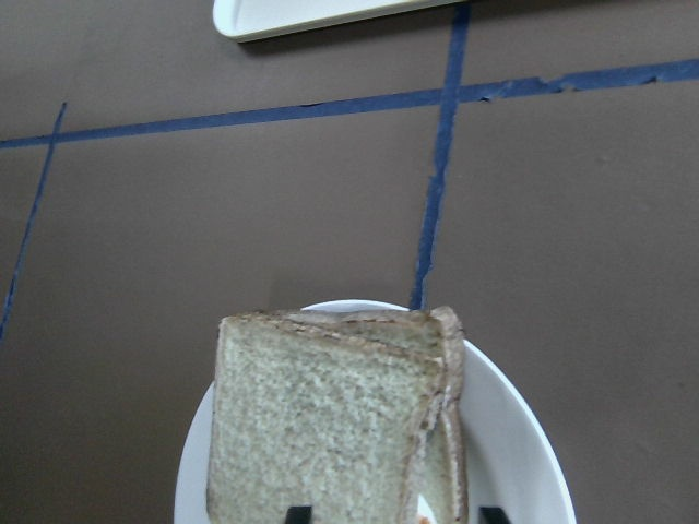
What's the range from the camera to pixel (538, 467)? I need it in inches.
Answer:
It's roughly 7.6 inches from the lens.
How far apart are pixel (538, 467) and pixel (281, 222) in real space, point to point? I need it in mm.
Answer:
roughly 206 millimeters
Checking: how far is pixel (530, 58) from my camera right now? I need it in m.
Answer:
Roughly 0.265 meters from the viewpoint.
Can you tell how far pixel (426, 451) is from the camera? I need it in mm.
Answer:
Depth: 206 millimeters.
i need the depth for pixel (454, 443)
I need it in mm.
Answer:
Its depth is about 212 millimeters.
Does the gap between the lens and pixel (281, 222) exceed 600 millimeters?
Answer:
Nope.
